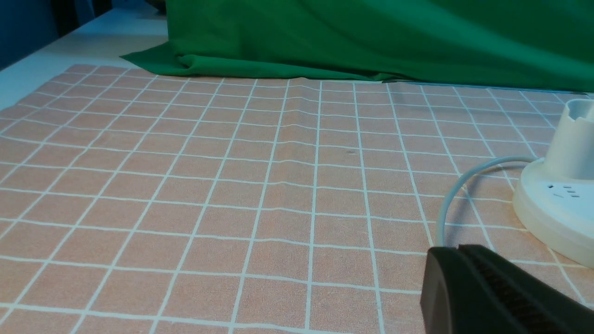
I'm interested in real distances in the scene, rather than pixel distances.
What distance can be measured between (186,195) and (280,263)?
0.398 feet

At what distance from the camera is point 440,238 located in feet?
1.125

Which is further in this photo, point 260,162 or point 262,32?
point 262,32

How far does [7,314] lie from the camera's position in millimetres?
276

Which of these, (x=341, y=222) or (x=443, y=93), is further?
(x=443, y=93)

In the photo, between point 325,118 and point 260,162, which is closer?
point 260,162

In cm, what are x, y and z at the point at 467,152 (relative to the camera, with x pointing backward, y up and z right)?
(-46.1, 2.1, 18.5)

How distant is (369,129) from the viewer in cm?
50.1

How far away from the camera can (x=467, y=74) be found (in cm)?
61.0

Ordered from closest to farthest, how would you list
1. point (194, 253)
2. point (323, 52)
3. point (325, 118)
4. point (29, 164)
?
point (194, 253)
point (29, 164)
point (325, 118)
point (323, 52)

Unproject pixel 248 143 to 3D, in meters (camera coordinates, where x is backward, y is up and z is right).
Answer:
(-0.468, 0.033, -0.057)

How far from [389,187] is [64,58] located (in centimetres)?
57.5

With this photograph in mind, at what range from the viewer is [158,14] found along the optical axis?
920mm

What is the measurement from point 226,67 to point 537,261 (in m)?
0.467

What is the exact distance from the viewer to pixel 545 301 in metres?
0.091

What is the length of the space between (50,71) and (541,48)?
71.2 centimetres

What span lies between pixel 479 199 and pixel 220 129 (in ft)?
0.951

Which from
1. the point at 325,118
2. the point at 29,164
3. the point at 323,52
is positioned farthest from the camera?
the point at 323,52

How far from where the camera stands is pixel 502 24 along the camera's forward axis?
1.889ft

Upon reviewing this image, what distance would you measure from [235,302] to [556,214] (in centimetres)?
25.6

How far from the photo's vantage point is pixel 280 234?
0.346 metres

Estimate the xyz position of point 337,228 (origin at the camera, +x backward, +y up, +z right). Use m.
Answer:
(-0.353, -0.048, 0.032)

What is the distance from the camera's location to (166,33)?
2.627ft
